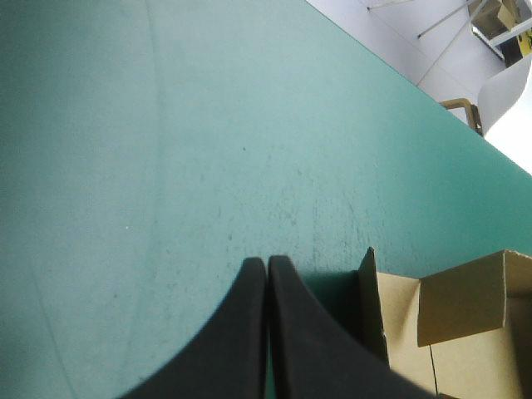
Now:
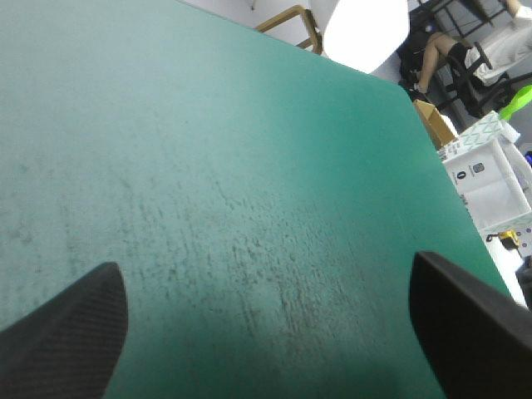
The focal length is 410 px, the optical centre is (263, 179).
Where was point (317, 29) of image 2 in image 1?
[478, 125]
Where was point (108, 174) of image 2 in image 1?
[342, 196]
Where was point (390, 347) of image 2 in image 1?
out of view
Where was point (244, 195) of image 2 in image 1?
[426, 252]
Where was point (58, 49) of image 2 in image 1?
[329, 96]
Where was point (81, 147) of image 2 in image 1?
[331, 170]
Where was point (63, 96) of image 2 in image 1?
[327, 131]
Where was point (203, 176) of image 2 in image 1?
[399, 223]
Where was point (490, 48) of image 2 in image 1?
out of view
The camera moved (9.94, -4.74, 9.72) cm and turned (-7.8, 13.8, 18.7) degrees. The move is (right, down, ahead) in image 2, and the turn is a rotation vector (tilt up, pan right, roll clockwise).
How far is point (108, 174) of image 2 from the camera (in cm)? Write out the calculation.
In image 1: (342, 196)
Lens distortion: small
With the camera's turn undone = (342, 196) rotated by (7.8, -13.8, -18.7) degrees = (236, 131)
Disparity in x = 236 - 108 = 128 px
Pixels from centre = 236 - 263 = -27 px
Depth = (focal length * move right - pixels from centre * move ahead) / disparity = (410 * 9.94 - (-27) * 9.72) / 128 = (4075.4 - (-262.44)) / 128 = 4337.84 / 128 = 33.9 cm
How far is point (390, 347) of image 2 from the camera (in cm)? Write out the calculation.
In image 1: out of view, so can't triangulate
Depth by eye: about 49.0 cm
